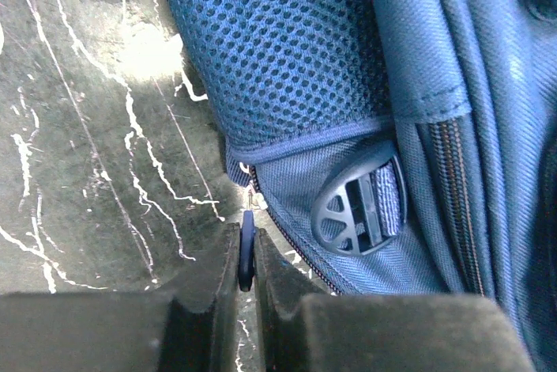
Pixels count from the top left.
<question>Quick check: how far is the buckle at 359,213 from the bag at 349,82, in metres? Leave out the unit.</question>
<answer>0.046</answer>
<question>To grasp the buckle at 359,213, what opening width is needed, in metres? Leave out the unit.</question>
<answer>0.033</answer>
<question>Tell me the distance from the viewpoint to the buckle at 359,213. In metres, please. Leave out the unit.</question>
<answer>0.122</answer>
